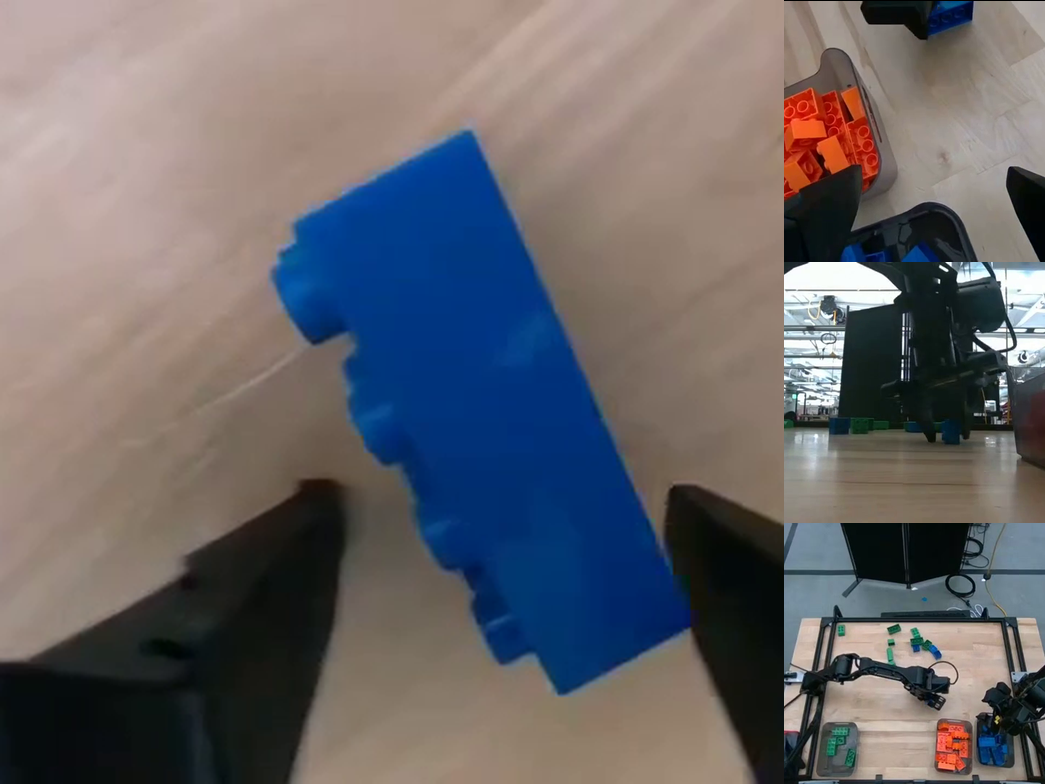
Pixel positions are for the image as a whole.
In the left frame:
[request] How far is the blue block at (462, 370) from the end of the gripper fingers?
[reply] 0.042 meters
